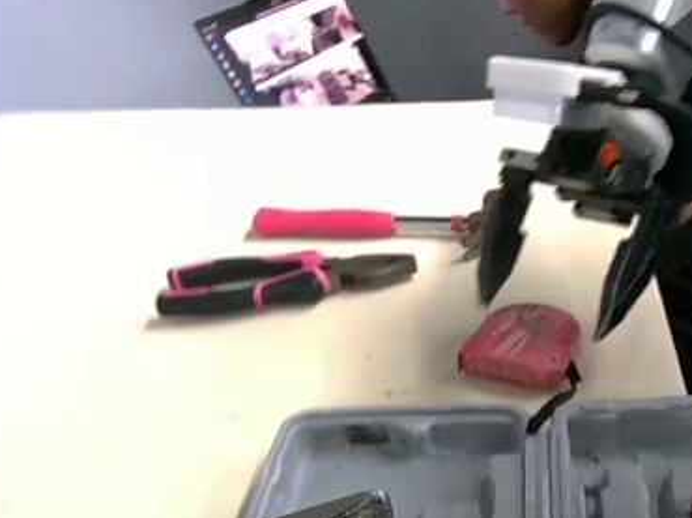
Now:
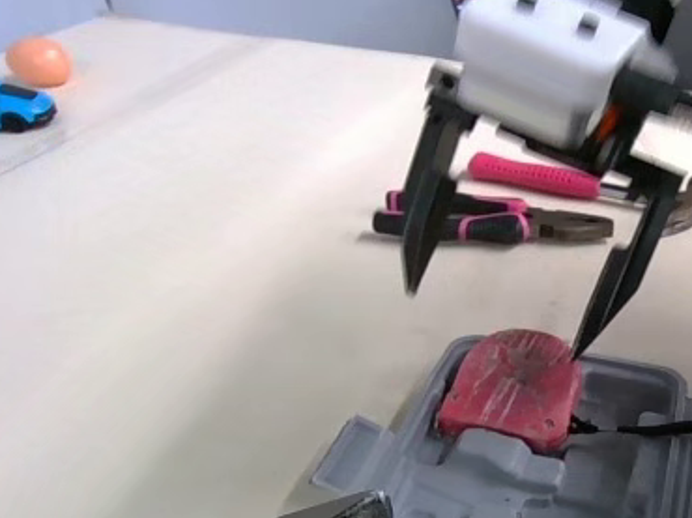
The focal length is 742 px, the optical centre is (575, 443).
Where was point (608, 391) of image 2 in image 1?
[455, 441]
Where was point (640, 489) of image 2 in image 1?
out of view
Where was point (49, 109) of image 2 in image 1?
out of view
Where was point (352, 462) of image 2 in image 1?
out of view
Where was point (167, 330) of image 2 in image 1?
out of view
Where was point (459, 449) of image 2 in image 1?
out of view
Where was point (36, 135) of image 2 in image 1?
out of view
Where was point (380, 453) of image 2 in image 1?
out of view
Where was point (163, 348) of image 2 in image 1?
out of view
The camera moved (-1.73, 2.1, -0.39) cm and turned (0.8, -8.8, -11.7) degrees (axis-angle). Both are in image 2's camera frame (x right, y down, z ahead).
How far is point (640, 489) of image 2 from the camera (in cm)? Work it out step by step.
In image 1: out of view, so can't triangulate
Depth ~ 29.6 cm
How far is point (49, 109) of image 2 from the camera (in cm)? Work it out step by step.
In image 1: out of view, so can't triangulate
Depth ~ 54.2 cm
